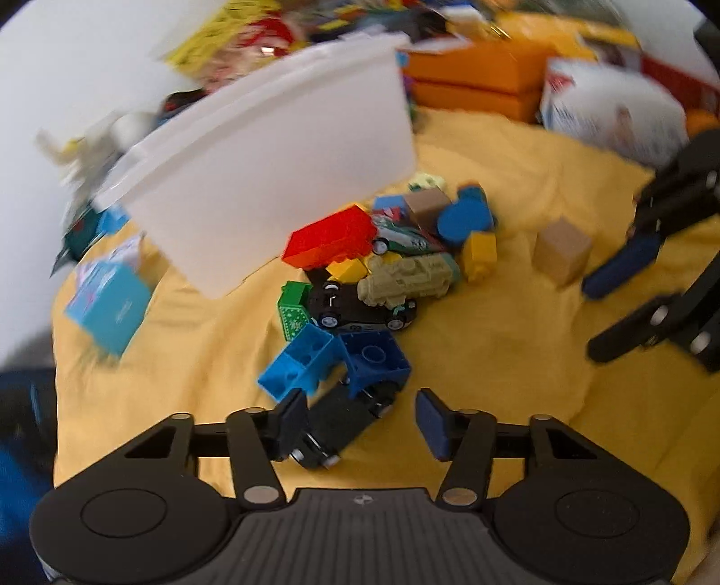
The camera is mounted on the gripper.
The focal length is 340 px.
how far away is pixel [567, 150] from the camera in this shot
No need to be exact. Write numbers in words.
twenty-six centimetres
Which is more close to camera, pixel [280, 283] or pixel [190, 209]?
pixel [190, 209]
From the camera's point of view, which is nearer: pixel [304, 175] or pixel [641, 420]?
pixel [641, 420]
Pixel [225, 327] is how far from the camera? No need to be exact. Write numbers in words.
twenty-four centimetres
